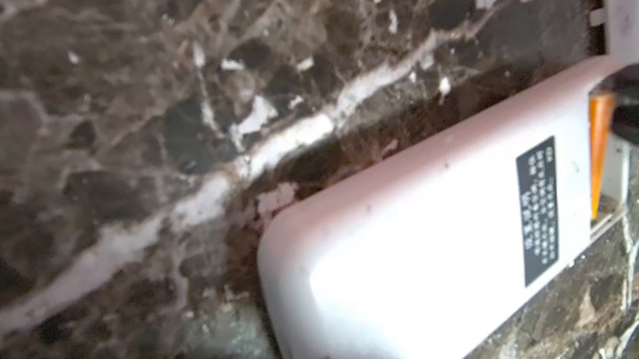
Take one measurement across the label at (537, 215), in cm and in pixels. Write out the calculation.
Real span: about 3.5 cm
Edge pixels: (535, 146), (540, 274)
Apparent span = sqrt((540 - 535)^2 + (274 - 146)^2) = 128 px
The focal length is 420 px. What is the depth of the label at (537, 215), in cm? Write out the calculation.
Depth = focal length * real span / apparent span = 420 * 3.5 / 128 = 11.5 cm
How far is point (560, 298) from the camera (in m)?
0.161
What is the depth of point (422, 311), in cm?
9.2
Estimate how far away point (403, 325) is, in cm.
8.9
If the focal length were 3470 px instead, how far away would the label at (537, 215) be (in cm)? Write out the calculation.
Depth = focal length * real span / apparent span = 3470 * 3.5 / 128 = 94.9 cm
